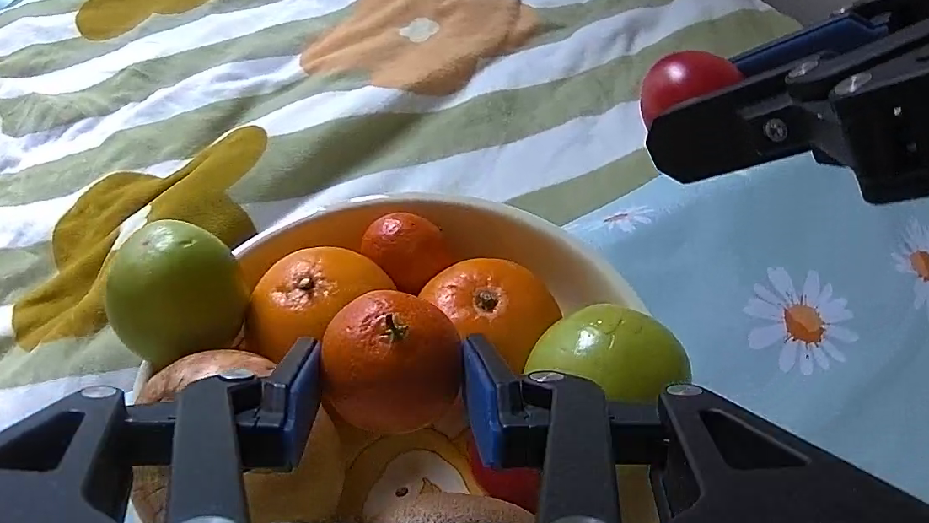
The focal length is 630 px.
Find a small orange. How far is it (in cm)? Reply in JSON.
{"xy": [391, 364], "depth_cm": 13.5}
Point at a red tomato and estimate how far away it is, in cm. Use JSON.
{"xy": [681, 75], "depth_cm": 14.2}
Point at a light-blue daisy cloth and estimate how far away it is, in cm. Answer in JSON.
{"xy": [910, 338], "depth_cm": 22.4}
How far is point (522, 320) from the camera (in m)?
0.21
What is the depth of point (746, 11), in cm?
66.6
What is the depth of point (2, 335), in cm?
50.8
